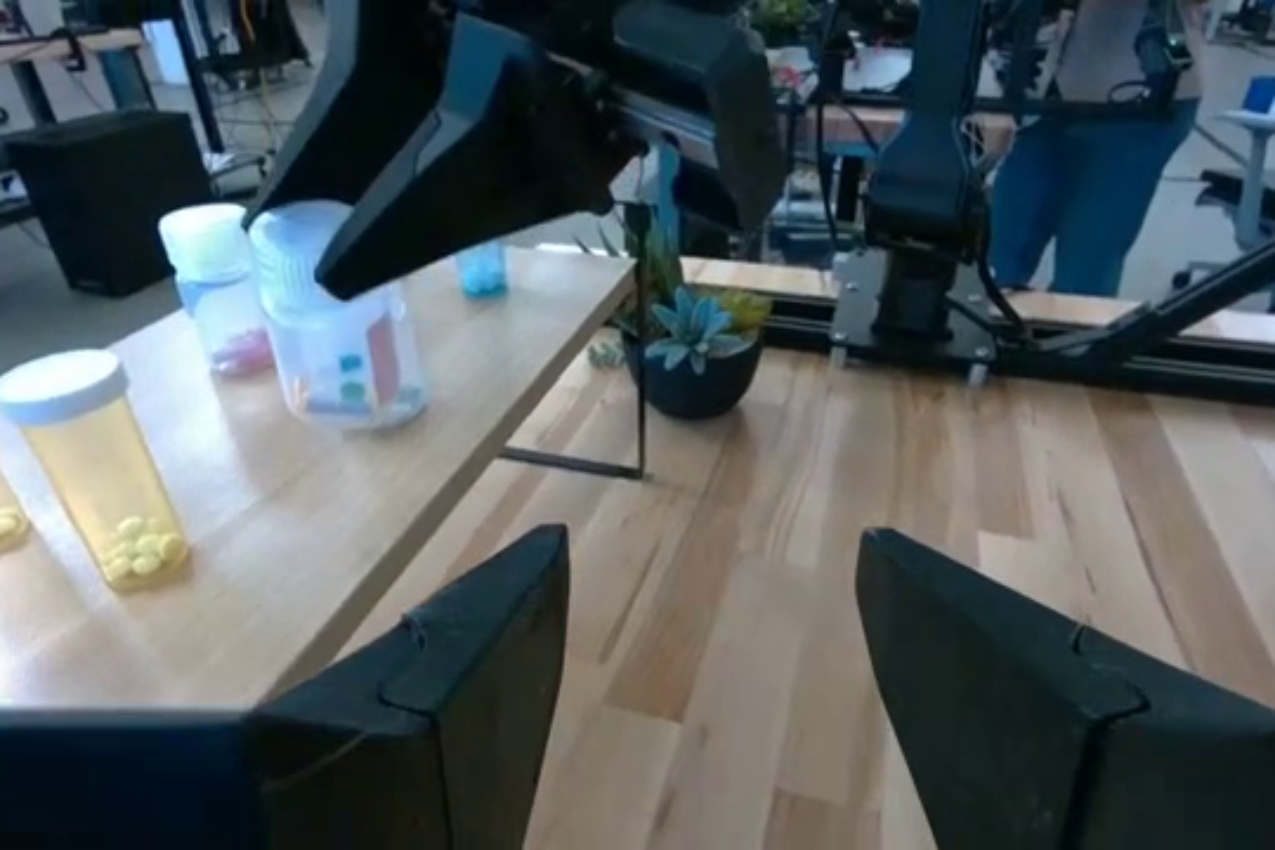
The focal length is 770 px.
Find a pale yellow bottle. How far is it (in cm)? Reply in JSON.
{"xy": [64, 393], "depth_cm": 18.2}
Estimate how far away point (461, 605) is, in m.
0.08
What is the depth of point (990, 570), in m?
0.43
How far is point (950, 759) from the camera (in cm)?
8.2
